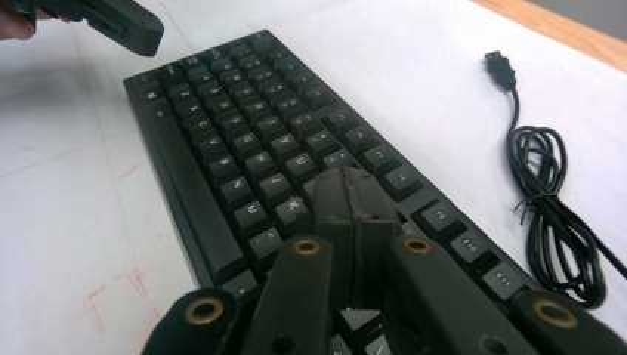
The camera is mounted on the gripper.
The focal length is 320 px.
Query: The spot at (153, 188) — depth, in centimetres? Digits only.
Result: 19.9
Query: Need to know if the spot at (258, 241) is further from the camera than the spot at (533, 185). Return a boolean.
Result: False
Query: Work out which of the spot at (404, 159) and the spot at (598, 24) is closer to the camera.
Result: spot at (404, 159)
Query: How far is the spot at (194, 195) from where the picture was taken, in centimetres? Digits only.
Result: 17.4
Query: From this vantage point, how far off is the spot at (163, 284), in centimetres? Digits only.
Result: 16.1
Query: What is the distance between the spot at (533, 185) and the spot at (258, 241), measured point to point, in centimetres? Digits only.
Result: 15.9
